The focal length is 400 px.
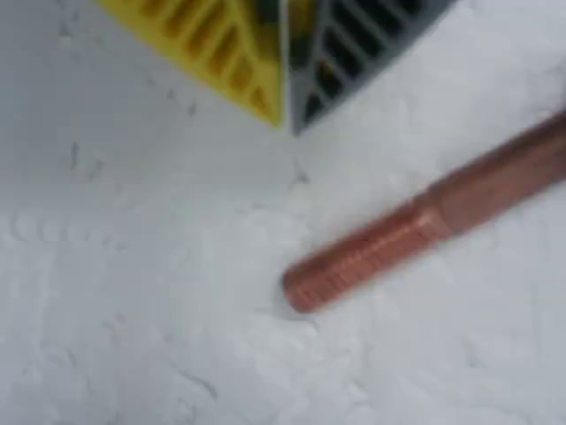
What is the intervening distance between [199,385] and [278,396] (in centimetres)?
2.8

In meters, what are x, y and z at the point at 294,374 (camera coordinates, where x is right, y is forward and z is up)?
(0.007, 0.145, -0.060)

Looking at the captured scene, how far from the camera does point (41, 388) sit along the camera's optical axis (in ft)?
0.468

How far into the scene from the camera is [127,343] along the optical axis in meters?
0.147

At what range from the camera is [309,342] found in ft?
0.484

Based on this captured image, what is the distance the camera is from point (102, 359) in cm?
14.5

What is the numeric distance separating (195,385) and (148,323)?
28mm

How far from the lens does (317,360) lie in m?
0.146

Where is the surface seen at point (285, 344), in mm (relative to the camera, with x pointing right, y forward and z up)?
(4, 147, -50)

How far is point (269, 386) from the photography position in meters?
0.144

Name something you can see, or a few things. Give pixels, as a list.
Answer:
- white mat (133, 311)
- copper bolt (424, 227)

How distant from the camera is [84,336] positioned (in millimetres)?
147

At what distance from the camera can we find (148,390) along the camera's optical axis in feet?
0.470
